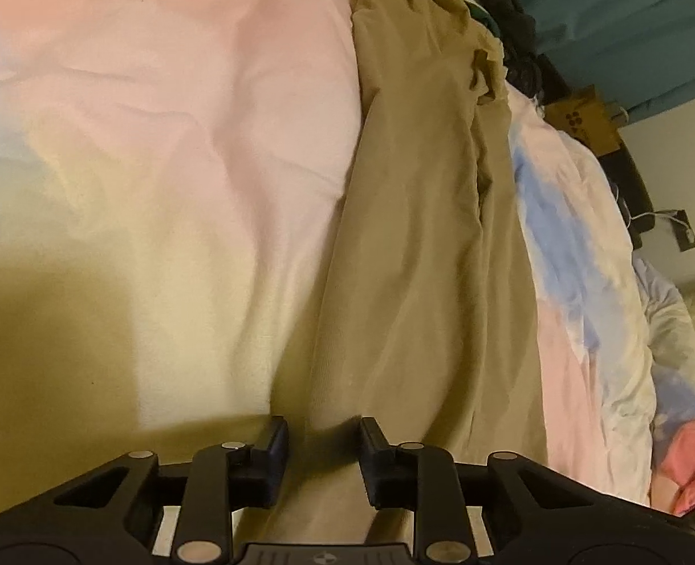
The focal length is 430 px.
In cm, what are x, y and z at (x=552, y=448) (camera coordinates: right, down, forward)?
(18.7, 14.4, 33.4)

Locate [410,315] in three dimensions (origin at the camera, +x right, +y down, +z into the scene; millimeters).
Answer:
(30, 16, 201)

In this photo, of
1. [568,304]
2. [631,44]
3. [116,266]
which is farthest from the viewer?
[631,44]

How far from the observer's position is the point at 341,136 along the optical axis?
222 millimetres

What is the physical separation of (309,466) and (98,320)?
90 mm

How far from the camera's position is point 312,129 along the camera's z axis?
0.698 feet

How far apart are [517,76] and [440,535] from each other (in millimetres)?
1368

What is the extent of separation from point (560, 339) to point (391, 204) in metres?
0.297

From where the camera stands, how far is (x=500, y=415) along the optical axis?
0.758 ft

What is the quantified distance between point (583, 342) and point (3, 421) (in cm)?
55.9

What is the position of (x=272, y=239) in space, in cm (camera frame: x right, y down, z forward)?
(-3.2, -1.9, 18.0)

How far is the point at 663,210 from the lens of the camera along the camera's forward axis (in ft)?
4.583

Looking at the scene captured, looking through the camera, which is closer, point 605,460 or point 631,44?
point 605,460

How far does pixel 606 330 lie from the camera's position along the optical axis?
0.569 metres

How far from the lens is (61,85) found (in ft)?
0.444

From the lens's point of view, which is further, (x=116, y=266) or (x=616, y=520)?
(x=116, y=266)

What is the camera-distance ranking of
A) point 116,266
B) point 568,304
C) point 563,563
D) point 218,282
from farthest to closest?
point 568,304
point 218,282
point 116,266
point 563,563

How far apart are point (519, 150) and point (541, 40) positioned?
1.281 m

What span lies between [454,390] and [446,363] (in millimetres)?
14

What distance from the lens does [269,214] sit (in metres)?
0.183

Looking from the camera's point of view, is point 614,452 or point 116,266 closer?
point 116,266

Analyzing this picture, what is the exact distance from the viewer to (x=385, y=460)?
0.108 meters

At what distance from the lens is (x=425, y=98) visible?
0.310 metres
